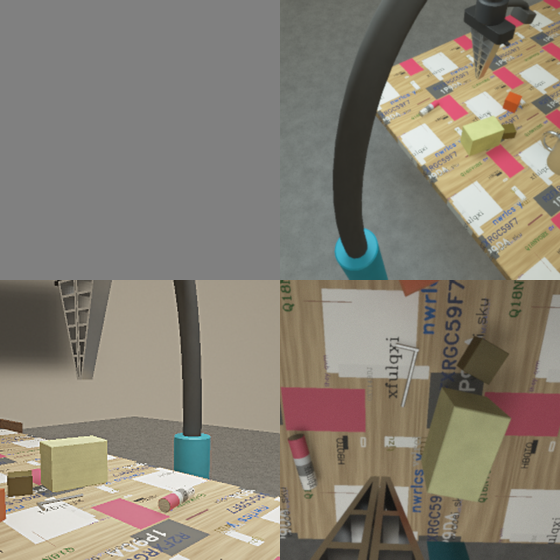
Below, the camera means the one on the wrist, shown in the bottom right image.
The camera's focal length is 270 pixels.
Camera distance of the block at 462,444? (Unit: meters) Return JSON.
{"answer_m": 0.244}

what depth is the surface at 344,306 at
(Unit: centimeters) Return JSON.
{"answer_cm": 25.5}

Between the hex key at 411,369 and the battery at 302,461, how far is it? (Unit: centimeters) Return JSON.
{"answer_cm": 15.7}

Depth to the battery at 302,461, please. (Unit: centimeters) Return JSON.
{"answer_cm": 29.1}

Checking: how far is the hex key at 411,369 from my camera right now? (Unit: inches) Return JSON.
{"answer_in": 11.0}

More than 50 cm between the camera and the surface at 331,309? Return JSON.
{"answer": false}

